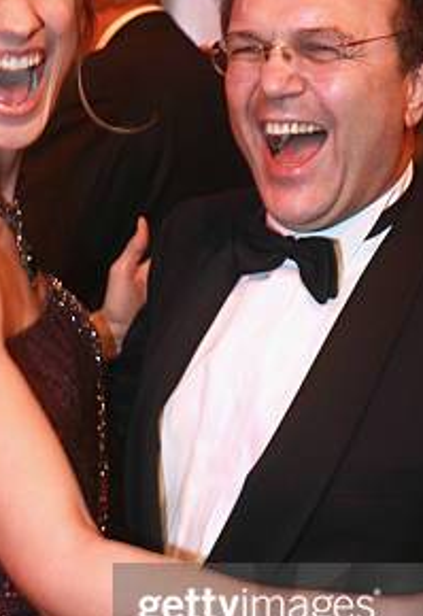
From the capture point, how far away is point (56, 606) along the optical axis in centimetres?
125

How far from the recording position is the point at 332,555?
138cm

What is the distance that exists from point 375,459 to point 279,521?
106mm

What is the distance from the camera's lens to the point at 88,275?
2665mm

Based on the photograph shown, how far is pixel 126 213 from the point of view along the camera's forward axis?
8.84ft

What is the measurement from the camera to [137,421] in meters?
1.64

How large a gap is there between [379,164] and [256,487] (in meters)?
0.41

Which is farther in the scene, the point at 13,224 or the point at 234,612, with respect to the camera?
the point at 13,224

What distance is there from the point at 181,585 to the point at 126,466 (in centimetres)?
41

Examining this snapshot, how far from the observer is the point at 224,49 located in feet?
5.44

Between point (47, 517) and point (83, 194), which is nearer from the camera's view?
point (47, 517)

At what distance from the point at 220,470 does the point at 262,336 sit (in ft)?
0.52

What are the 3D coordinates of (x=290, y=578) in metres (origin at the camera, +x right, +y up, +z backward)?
(0.07, -0.25, -1.36)

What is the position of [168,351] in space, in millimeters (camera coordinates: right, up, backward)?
(-48, -49, -1654)

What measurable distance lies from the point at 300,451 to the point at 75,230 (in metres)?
1.33

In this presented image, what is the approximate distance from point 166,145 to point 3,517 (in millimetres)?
1479

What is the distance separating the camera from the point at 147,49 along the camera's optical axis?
272 cm

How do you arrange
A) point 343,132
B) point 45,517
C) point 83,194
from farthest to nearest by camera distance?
point 83,194
point 343,132
point 45,517

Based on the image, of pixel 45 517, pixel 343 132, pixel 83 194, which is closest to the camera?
pixel 45 517

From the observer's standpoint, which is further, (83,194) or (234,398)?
(83,194)

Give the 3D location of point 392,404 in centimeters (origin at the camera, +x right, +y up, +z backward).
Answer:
(17, -9, -139)

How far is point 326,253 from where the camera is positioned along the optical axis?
1.55 m

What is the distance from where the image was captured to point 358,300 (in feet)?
4.79
